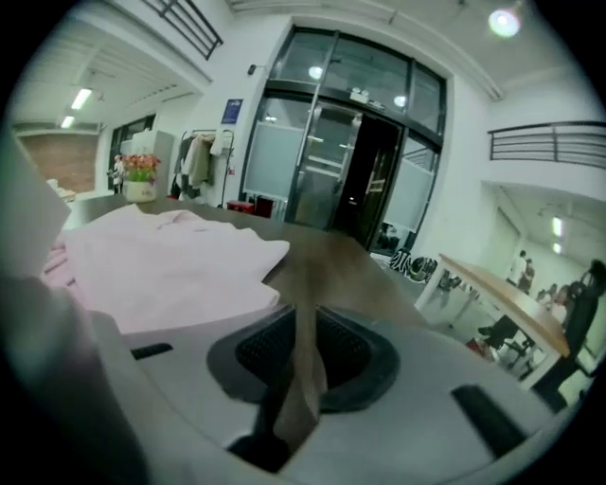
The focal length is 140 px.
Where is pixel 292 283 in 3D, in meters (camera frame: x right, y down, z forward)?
(-0.019, 0.069, 0.207)

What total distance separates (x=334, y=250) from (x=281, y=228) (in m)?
0.185

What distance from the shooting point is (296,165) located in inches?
85.67

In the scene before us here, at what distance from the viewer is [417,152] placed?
2.068m

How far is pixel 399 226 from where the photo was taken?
2506 millimetres

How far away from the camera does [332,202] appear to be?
7.860 ft

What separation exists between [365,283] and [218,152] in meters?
2.411

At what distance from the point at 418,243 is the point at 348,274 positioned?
9.819ft

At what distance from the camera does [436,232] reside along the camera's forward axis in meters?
2.126

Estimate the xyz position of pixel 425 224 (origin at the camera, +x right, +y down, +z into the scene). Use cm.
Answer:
(231.3, -23.7, 225.6)

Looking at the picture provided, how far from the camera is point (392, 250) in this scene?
2.754m

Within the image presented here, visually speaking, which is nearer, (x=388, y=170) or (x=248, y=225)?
(x=248, y=225)

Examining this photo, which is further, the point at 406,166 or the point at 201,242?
the point at 406,166

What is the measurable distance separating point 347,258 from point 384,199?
2.462 metres

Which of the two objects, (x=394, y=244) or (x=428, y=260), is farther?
(x=394, y=244)

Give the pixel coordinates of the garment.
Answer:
(170, 265)

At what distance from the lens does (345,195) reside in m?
2.737

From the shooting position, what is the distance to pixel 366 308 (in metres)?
0.185
